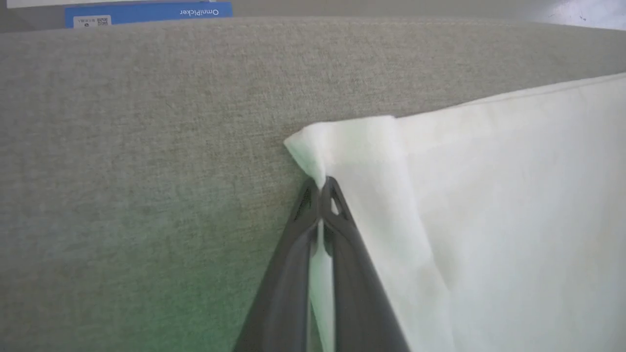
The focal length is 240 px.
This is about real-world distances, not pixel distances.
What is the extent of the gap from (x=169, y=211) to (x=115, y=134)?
4.0cm

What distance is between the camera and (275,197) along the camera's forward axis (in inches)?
4.39

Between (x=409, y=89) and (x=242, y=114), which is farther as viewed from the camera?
(x=409, y=89)

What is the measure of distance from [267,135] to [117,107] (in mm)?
65

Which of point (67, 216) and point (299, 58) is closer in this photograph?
point (67, 216)

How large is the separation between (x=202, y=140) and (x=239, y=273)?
0.199 ft

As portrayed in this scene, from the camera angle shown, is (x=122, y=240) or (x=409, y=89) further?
(x=409, y=89)

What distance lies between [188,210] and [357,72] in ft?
0.366

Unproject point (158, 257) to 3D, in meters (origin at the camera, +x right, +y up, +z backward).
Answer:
(-0.063, -0.037, -0.097)

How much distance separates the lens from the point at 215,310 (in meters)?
0.098

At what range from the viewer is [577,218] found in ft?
0.494

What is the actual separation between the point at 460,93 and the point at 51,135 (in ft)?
0.680

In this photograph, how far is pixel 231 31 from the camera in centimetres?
12.0

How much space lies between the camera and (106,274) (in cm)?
9.2

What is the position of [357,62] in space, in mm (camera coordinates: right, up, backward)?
(26, 59, -137)

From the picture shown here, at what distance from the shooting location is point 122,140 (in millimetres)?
100

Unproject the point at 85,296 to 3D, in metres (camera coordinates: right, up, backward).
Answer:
(-0.088, -0.051, -0.089)

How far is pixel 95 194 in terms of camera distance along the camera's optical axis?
9.5cm

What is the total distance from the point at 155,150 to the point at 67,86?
0.046 metres

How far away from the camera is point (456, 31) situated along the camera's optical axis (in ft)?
0.509

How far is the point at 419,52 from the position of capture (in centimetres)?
14.7
